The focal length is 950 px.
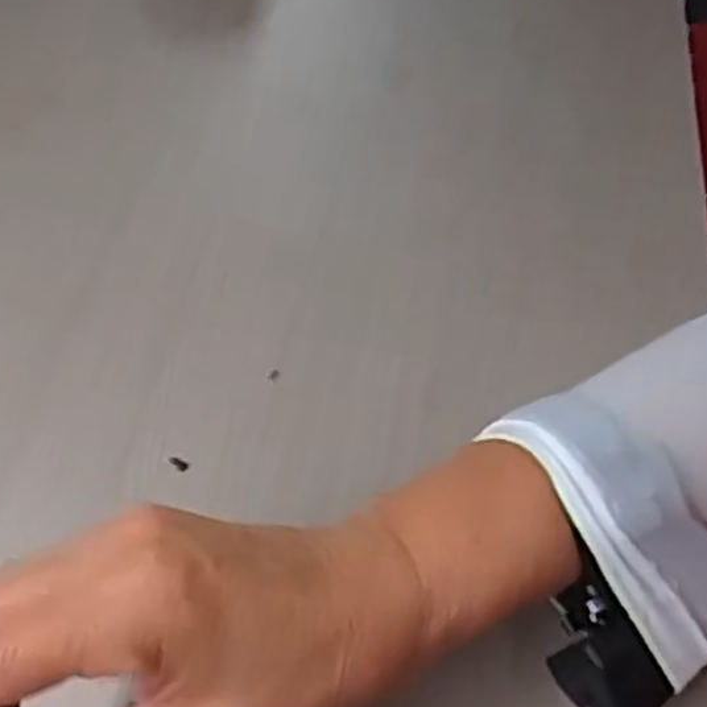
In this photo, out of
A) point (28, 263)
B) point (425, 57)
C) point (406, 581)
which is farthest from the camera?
point (425, 57)

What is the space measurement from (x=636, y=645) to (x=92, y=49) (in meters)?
0.475

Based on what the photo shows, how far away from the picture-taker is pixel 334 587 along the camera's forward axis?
0.839 ft

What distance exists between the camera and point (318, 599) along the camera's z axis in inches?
9.92

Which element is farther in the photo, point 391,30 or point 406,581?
point 391,30

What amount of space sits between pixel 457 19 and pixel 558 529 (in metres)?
0.405

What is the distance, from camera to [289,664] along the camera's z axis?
243mm

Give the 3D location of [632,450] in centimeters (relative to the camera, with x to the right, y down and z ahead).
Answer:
(8.5, 3.0, 29.6)

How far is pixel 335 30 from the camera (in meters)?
0.586

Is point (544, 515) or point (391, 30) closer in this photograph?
point (544, 515)

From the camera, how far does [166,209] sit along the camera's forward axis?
18.89 inches

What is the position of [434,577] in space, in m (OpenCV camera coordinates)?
(0.023, 0.064, 0.272)

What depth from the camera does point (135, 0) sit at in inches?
24.03

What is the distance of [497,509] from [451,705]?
0.277 ft

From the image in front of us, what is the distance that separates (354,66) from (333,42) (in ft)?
0.068

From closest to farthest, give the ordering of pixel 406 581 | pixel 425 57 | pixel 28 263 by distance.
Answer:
pixel 406 581, pixel 28 263, pixel 425 57

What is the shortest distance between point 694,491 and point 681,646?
0.049 meters

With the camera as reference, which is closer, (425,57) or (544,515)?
(544,515)

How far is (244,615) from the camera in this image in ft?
0.779

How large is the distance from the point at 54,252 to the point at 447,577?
0.293m

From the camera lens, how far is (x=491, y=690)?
328mm

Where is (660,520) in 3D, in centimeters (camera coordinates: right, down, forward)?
(9.3, 5.1, 29.5)

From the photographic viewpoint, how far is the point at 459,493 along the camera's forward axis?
29.4cm
